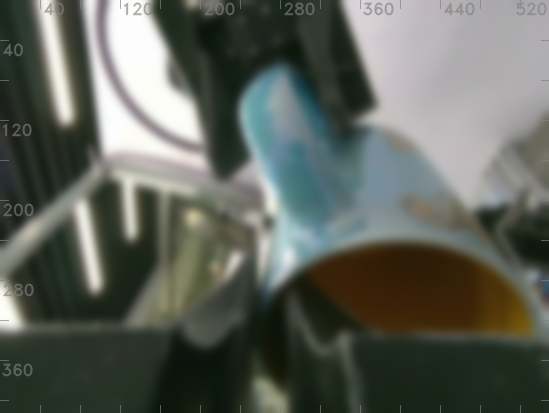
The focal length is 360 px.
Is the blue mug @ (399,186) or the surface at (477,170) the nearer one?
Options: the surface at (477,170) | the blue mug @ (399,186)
the blue mug @ (399,186)
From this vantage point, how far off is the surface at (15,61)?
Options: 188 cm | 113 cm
188 cm
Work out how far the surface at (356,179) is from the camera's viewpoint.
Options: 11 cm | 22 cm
11 cm
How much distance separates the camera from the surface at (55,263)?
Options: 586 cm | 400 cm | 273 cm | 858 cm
273 cm
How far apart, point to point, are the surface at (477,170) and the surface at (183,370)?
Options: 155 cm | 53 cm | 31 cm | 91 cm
91 cm
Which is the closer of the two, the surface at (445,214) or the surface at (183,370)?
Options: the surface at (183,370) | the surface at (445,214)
the surface at (183,370)
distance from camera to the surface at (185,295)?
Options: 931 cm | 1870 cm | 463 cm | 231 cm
463 cm
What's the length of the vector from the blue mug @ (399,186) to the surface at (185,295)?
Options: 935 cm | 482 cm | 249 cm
482 cm
